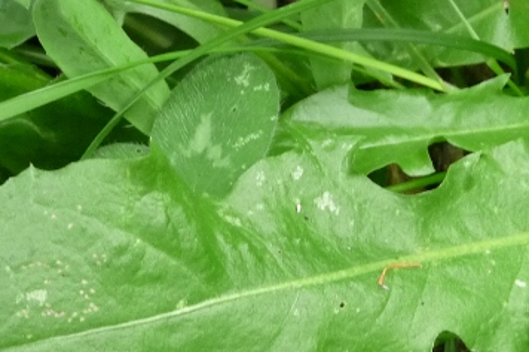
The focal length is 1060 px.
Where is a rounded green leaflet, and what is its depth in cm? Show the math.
Position in the image: (219, 122)
Edge pixels: (185, 180), (256, 57)
Size in pixels = √((256 − 185)² + (180 − 57)²) = 142 px
Real size ≈ 2.0 cm
Depth = focal length × real size / size in pixels = 1060 × 2.0 / 142 = 14.9 cm
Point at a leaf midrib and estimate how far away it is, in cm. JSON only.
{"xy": [468, 248], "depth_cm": 15.5}
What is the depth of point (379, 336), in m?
0.150
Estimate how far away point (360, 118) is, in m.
0.162
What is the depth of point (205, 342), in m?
0.142
